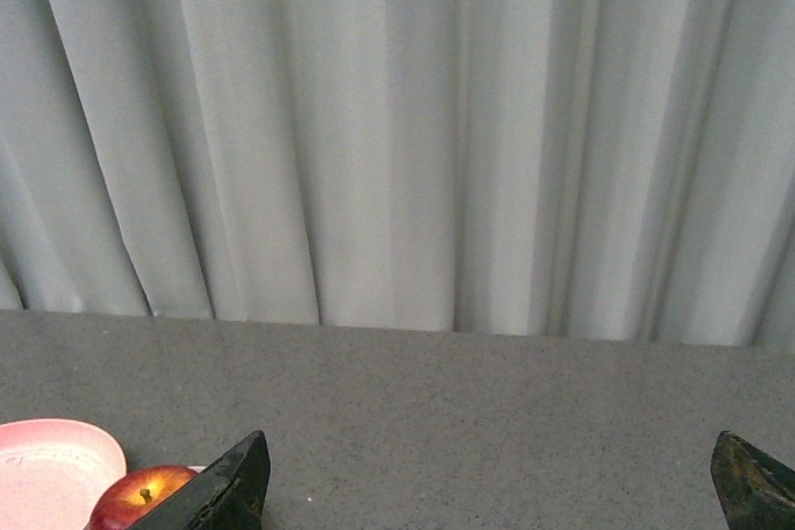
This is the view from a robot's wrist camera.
Determine the lateral and vertical displacement of the end effector required to align it with the apple at [133, 500] in the gripper's own frame. About 20.2cm left and 20.1cm down.
How far does the camera sit from the apple at [133, 500]? The camera is 34.4cm from the apple at [133, 500].
